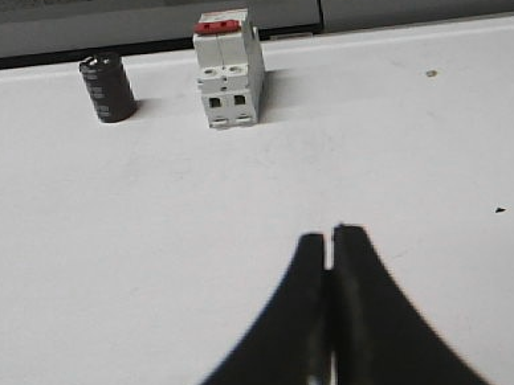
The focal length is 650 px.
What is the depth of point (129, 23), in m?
0.574
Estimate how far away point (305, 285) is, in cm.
9.2
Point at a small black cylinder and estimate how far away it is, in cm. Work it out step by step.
Position in the image: (102, 70)
Edges: (97, 55), (119, 120)
Size in the image = sqrt((119 - 97)^2 + (120 - 55)^2) = 69 px
Physical size: about 5.2 cm
Distance = focal length * physical size / size in the image = 650 * 5.2 / 69 = 49.0 cm
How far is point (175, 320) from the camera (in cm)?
32.7
